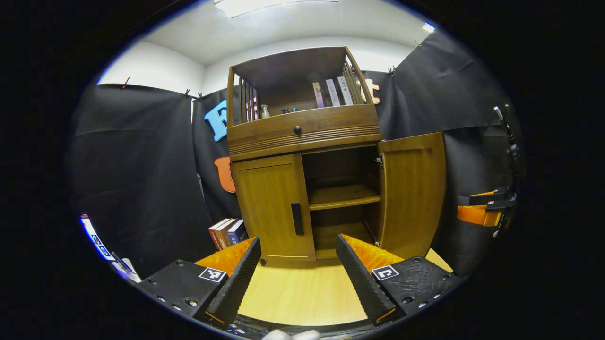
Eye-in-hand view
In terms of distance to the camera, which is greater: pixel [193, 228] or pixel [298, 265]?
pixel [193, 228]

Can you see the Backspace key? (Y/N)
N

Locate the shoe cabinet and estimate the distance from the camera (centimeters).
[302, 136], 47.8 centimeters

Depth reading at pixel [206, 94]?
104.6 centimeters

Find an inner shelf. Give the pixel, then the depth in centimeters.
[342, 196], 57.6 centimeters

